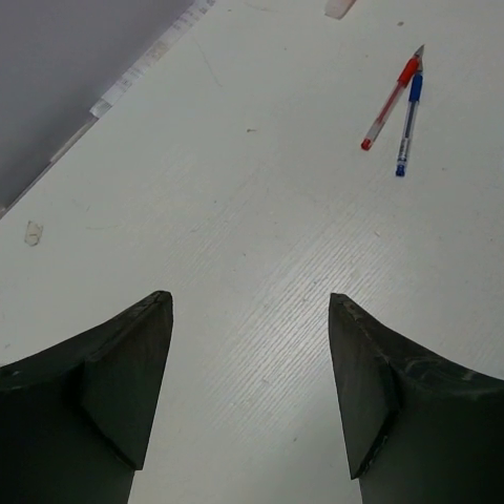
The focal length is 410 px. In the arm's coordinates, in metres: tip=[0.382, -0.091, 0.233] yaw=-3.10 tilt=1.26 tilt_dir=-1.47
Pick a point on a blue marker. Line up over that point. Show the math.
Blue marker: at (416, 86)
Where the gripper would land: (309, 368)
Offset right in the image ≈ 0.121 m
Offset up in the image ≈ 0.274 m
Image right, in the arm's axes = (cos(yaw), sin(yaw)) = (cos(-3.10), sin(-3.10)) = (-0.999, -0.042)
Image up, in the arm's axes = (-sin(yaw), cos(yaw)) = (0.042, -0.999)
Move = offset right × image right + offset up × image up = 0.121 × (-0.999, -0.042) + 0.274 × (0.042, -0.999) = (-0.109, -0.279) m
Goal = tip + move = (0.382, -0.091) + (-0.109, -0.279) = (0.273, -0.370) m
Distance to move = √((-0.109)² + (-0.279)²) = 0.300 m
Lined up before moving (within 0.02 m)? 0.300 ≥ 0.02, so no
